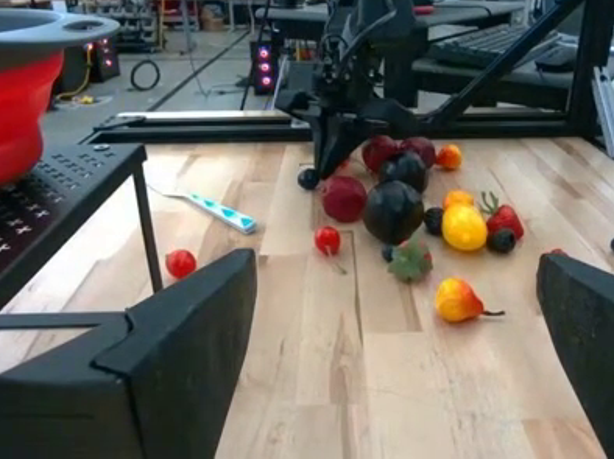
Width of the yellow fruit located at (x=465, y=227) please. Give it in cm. 3.8
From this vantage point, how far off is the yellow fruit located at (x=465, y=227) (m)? 0.455
